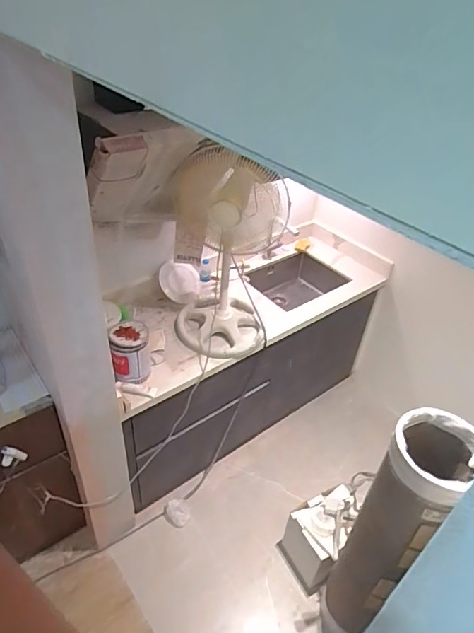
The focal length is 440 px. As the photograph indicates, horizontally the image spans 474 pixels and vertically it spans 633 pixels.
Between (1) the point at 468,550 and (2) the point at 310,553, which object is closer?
(1) the point at 468,550

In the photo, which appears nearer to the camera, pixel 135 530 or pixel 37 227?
pixel 37 227

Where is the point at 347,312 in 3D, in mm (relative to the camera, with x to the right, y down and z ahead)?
(663, -26, 2671)

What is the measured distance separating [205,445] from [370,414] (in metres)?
1.066

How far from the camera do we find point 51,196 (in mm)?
1247

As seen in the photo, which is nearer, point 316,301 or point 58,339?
point 58,339

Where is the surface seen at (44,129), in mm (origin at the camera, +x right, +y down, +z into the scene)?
(-452, -438, 1032)

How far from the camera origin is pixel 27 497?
5.368 ft

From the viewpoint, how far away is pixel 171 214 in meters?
1.862

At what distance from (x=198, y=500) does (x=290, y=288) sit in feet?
4.265

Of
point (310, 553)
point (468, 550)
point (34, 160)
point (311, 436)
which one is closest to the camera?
point (468, 550)

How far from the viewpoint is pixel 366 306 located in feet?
8.797

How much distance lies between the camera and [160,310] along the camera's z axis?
211.1cm

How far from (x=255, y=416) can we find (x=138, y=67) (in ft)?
6.604

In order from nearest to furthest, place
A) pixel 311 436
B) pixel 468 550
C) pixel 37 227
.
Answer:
1. pixel 468 550
2. pixel 37 227
3. pixel 311 436

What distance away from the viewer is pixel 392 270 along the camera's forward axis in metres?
2.580

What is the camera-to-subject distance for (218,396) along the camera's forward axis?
2076 millimetres

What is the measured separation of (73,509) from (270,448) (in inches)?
47.44

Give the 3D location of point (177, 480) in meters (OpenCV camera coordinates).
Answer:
(-0.303, 0.837, 2.278)

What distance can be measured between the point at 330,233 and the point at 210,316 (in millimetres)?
1123

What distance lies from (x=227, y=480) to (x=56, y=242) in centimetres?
158.3

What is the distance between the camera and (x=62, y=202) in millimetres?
1253

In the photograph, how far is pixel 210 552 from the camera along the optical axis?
84.16 inches
